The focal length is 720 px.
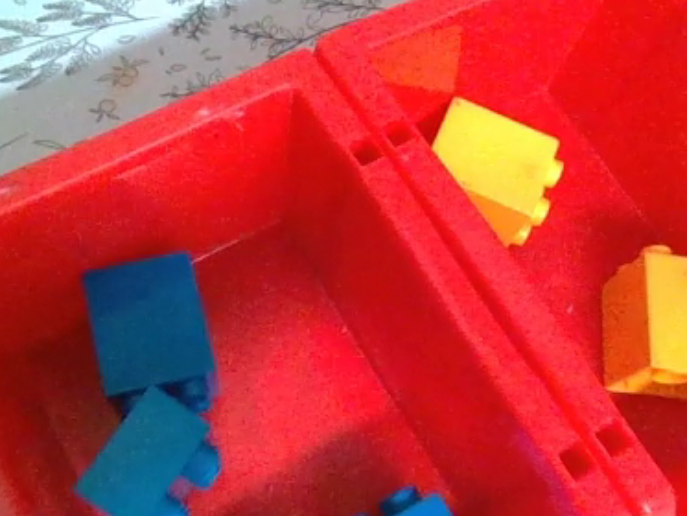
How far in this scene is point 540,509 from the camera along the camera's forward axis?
6.73 inches

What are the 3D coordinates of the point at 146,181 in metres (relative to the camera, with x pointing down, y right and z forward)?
(-0.020, -0.051, 0.185)

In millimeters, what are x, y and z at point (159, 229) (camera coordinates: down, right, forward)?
(-8, -54, 210)

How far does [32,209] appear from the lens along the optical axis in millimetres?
166

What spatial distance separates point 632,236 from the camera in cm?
27.0

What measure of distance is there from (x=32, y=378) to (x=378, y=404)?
11.0 centimetres

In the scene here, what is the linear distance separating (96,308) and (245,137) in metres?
0.064

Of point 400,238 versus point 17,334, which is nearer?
point 400,238

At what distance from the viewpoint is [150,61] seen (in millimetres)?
276

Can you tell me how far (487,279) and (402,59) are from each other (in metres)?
0.073

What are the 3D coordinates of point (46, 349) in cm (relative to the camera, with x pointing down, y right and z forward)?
(2.9, -9.4, 22.3)

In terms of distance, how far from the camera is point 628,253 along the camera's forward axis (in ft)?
0.877

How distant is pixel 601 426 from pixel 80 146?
0.451ft

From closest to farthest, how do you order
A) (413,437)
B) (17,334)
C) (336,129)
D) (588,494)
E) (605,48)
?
1. (588,494)
2. (336,129)
3. (17,334)
4. (413,437)
5. (605,48)

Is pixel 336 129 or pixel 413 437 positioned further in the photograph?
pixel 413 437

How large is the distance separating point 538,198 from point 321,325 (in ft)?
0.269

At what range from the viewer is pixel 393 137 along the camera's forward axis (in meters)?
0.188

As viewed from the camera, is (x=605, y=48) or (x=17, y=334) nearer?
(x=17, y=334)

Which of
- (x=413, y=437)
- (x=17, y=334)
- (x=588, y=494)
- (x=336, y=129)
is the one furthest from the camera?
(x=413, y=437)

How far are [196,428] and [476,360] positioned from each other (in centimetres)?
7.1

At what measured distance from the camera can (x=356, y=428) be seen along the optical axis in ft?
0.751

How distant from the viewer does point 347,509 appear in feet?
0.718

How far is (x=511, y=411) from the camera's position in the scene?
16.2 centimetres
